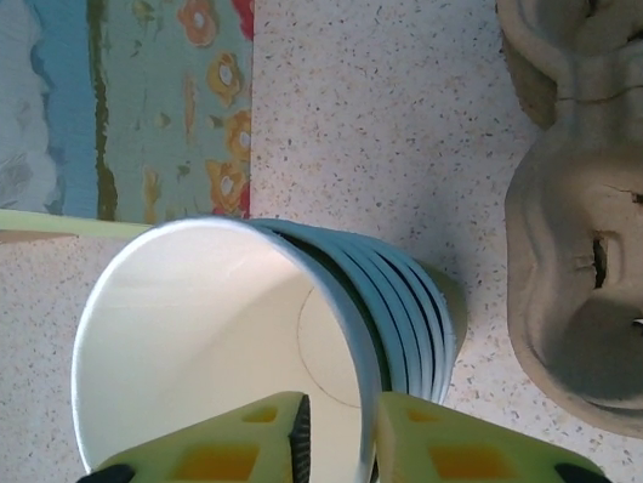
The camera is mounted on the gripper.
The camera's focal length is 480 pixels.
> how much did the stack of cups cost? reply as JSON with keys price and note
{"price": null, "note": "can't tell the cost from the photo"}
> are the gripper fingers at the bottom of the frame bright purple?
No, they're yellow-green with orange patches.
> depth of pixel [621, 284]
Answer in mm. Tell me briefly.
Along the camera's viewing axis, pixel [621, 284] is 176 millimetres out.
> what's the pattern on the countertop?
small speckles on a pale background
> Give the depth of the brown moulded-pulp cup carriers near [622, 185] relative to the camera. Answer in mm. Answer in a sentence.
The estimated depth of the brown moulded-pulp cup carriers near [622, 185] from the camera is 167 millimetres.
